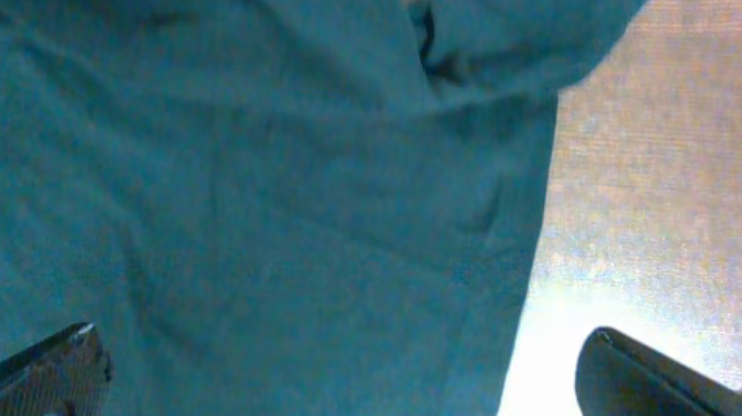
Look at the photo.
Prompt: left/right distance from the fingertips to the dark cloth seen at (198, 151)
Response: 8.9 centimetres to the left

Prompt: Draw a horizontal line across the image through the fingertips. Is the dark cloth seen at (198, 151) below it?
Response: no

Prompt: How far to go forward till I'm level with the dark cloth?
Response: 21.5 centimetres

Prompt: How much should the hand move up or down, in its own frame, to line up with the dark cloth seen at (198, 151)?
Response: 5.0 centimetres down

